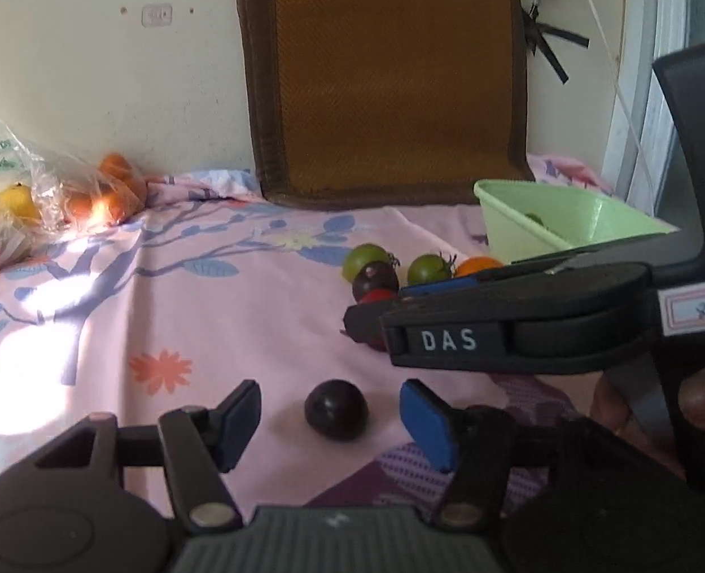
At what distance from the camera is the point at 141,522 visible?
0.053 metres

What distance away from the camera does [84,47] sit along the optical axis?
323mm

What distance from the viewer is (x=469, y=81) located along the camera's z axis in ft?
1.562

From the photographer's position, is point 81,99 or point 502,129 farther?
point 502,129

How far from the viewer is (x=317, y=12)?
1.266 ft

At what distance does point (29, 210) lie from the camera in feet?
0.912

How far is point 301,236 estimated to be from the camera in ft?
1.107

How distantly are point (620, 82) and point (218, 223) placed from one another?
712mm

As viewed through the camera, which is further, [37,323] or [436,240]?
[436,240]

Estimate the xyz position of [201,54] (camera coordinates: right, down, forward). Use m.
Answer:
(-0.159, -0.249, 0.379)

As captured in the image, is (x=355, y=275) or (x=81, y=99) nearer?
(x=355, y=275)

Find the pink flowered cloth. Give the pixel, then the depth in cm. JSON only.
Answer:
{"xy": [101, 332], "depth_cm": 19.8}

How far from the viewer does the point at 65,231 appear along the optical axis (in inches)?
11.99

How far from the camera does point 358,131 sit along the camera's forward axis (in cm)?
46.7

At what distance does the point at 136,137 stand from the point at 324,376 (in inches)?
14.42

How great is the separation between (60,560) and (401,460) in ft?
0.417

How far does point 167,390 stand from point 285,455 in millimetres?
63

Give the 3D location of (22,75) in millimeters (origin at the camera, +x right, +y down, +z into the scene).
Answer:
(-352, -230, 304)

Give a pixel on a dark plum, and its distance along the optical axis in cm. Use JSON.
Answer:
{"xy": [335, 409], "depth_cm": 14.9}
